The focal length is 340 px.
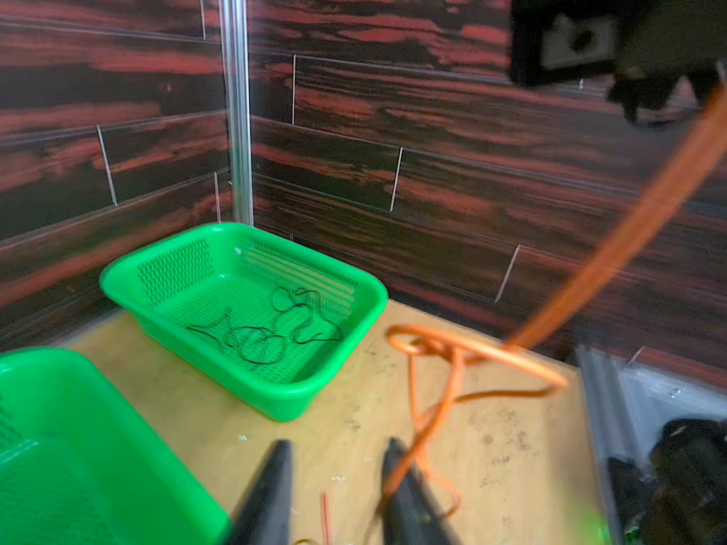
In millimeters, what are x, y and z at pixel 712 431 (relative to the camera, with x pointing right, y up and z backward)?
(287, -123, -312)

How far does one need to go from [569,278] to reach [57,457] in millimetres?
713

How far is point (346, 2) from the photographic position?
0.514m

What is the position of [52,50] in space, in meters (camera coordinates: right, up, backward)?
(-0.369, 0.247, -0.358)

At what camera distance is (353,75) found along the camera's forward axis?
55.5 centimetres

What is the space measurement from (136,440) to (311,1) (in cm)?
61.2

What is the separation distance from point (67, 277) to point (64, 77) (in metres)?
0.253

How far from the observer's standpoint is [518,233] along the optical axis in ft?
1.887

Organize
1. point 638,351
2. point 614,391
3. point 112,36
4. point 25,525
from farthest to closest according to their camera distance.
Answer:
point 638,351 > point 614,391 > point 112,36 > point 25,525

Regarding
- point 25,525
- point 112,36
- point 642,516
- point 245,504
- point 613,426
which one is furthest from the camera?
point 613,426

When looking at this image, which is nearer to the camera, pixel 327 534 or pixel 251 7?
pixel 327 534

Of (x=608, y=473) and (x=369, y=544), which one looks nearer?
(x=369, y=544)

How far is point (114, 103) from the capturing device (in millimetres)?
440

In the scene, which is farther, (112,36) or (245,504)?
(112,36)

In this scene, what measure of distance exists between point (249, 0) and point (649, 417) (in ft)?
2.842

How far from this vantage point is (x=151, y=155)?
517 millimetres

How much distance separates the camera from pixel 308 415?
427 mm

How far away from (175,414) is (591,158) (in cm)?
63.6

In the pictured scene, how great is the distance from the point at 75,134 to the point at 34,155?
0.055 meters

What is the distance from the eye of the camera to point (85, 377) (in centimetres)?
30.4

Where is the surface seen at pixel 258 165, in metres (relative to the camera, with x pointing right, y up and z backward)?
(-0.227, 0.214, -0.697)

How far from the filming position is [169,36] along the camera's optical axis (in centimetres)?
48.8

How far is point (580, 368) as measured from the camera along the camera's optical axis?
0.580 m
